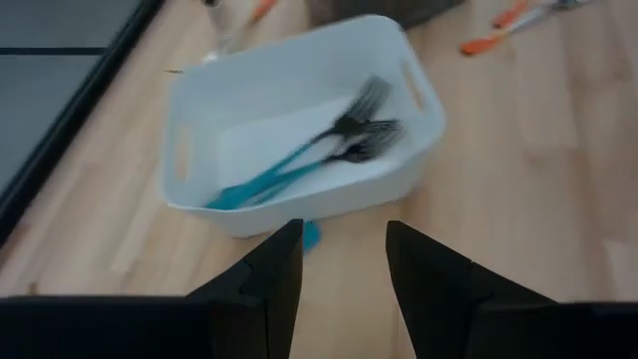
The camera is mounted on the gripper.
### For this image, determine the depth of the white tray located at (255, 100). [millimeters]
I'd estimate 315mm.

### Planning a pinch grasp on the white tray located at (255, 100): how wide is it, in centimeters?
About 19.5cm, judging by the image.

